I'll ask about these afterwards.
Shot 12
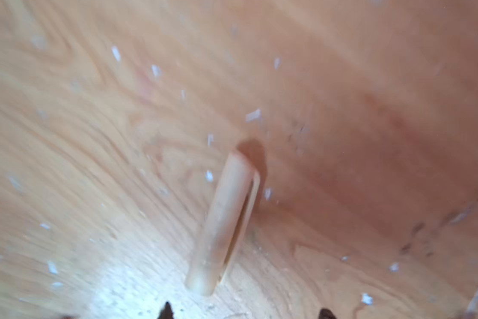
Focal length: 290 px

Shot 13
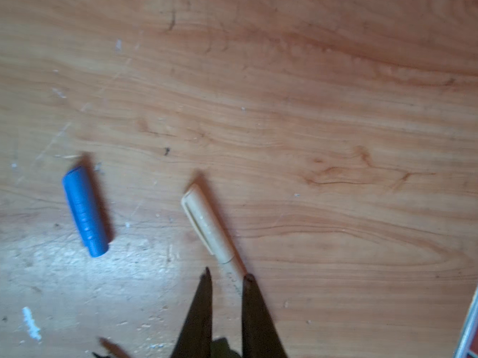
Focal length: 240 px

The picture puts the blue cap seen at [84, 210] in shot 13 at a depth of 16 centimeters.
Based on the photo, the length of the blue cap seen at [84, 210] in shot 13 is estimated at 6 centimeters.
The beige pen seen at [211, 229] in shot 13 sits 17 centimeters from the camera.
